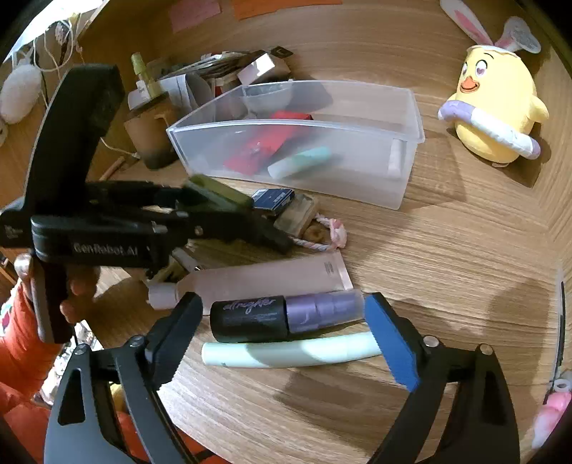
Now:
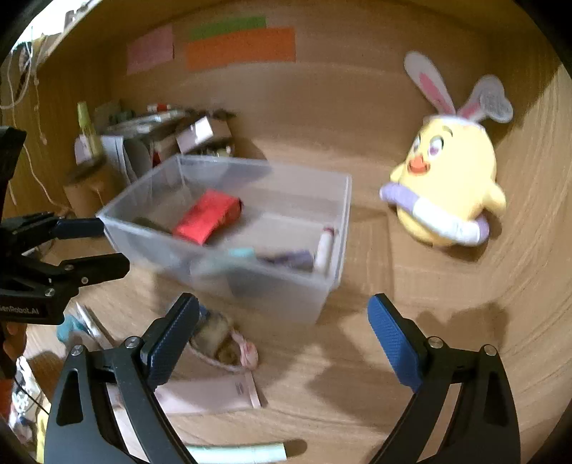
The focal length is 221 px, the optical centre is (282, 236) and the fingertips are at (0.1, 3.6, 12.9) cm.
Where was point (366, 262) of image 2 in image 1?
[435, 168]
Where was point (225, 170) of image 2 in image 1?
[291, 97]
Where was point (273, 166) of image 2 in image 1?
[338, 84]
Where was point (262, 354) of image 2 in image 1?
[350, 235]
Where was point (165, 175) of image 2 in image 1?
[228, 107]
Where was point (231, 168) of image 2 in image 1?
[298, 89]
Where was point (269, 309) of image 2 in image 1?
[351, 196]
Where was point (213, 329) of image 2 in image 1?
[297, 209]
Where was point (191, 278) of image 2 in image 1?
[270, 177]
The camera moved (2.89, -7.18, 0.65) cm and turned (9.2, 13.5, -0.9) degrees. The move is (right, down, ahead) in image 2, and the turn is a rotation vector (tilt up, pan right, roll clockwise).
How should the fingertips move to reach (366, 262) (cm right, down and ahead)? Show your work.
Match in image 1: (435, 168)
Lens distortion: too large to triangulate
Depth ≈ 24.4 cm
Right of the camera ≈ 9.8 cm
Down from the camera ≈ 3.0 cm
From the fingertips = (right, down, depth) - fingertips = (9.8, 3.0, 24.4) - (0.1, 3.6, 12.9) = (9.7, -0.6, 11.5) cm
Between the fingers? no
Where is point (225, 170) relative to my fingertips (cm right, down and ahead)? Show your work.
Match in image 1: (291, 97)
Lens distortion: too large to triangulate
Depth ≈ 28.7 cm
Right of the camera ≈ -7.7 cm
Down from the camera ≈ -9.1 cm
From the fingertips = (right, down, depth) - fingertips = (-7.7, -9.1, 28.7) - (0.1, 3.6, 12.9) = (-7.8, -12.7, 15.8) cm
Between the fingers? no
